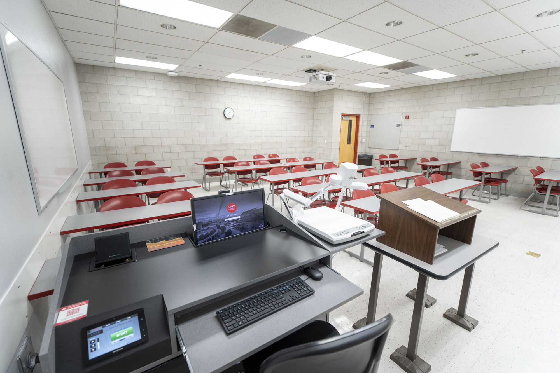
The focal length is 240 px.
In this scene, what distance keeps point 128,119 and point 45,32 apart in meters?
3.41

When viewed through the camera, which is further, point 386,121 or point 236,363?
point 386,121

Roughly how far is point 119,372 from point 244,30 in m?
3.89

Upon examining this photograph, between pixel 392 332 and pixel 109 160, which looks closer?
pixel 392 332

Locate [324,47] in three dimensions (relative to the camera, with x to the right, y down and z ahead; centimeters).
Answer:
(76, -237, 409)

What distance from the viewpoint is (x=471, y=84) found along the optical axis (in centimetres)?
651

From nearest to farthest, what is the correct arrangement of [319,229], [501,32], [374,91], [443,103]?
[319,229] → [501,32] → [443,103] → [374,91]

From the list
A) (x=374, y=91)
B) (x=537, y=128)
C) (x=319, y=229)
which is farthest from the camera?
(x=374, y=91)

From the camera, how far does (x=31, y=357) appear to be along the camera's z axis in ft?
3.83

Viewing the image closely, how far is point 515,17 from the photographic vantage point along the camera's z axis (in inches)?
118

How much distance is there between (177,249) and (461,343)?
223cm

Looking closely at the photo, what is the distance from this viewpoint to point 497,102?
613cm

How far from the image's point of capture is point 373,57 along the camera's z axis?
4613 mm

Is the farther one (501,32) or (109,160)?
(109,160)

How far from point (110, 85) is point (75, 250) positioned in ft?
18.8

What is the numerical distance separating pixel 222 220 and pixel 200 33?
3284mm

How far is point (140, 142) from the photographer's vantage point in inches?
239

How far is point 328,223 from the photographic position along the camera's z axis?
159cm

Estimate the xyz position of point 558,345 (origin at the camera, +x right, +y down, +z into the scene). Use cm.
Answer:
(215, 123, 186)

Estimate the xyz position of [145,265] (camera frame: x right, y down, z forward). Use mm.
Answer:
(-681, 402, 1214)

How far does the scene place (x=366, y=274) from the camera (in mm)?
2705

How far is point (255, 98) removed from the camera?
7.63 metres

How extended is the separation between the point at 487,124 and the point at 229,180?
706cm
